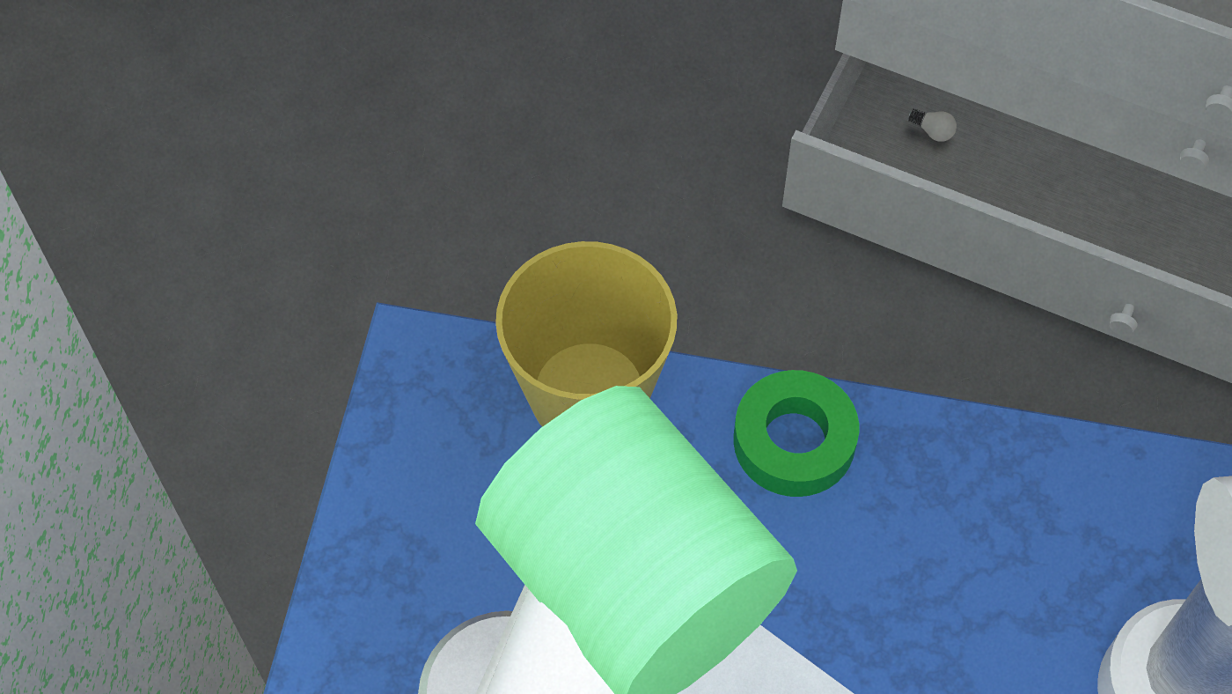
### Which sits in front relative to the camera, pixel column 1191, row 583 or pixel column 951, row 153?
pixel column 1191, row 583

### I want to know how far the cup located at column 584, row 324 is from the camera. A rough figure will do. Say it as you would aloud.
ninety-nine centimetres

### distance from the cup located at column 584, row 324 to pixel column 1086, row 239? A rough figure will do. Say it as you would aloud.
one hundred seventeen centimetres

### Tell me: pixel column 683, row 328 or pixel column 1164, row 605, which is nearer the camera?
pixel column 1164, row 605

### From where this photo was taken, how far away is pixel column 1086, row 239? A rough figure will do. Say it as you would aloud.
two hundred three centimetres

### In the actual world, pixel column 1191, row 583 is how far from pixel column 1164, row 605? A rough figure will do. Say it as you would aloud.
five centimetres

### Give me the depth of pixel column 548, row 449. A rough figure will do. Say it as you would aloud.
fifty-one centimetres

